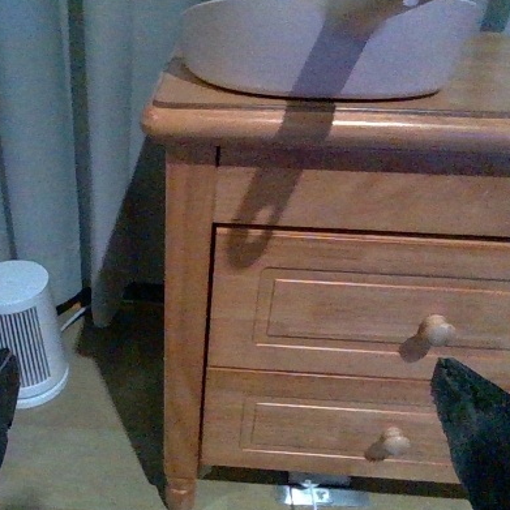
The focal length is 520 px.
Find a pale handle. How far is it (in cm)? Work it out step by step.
Position in the image: (437, 333)
Edge pixels: (423, 322), (450, 339)
Size in the image = sqrt((450 - 423)^2 + (339 - 322)^2) = 32 px
Physical size ≈ 2.6 cm
Distance = focal length * physical size / size in the image = 520 * 2.6 / 32 = 42.2 cm
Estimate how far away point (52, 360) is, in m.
0.805
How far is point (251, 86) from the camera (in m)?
0.355
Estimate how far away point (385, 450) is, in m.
0.533
